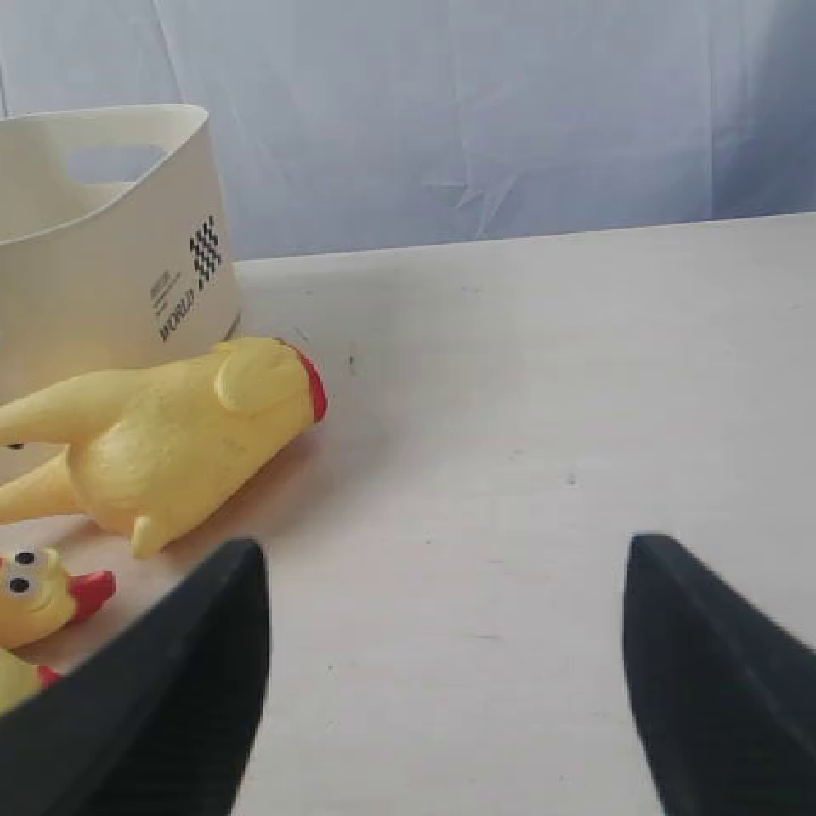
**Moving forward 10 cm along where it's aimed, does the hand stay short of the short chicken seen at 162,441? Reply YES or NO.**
YES

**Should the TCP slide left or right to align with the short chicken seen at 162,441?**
left

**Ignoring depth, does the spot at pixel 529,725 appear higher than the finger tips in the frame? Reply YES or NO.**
NO

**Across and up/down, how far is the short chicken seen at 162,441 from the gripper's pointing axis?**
left by 12.3 cm / down by 8.7 cm

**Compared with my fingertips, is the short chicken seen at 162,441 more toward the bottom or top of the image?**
top

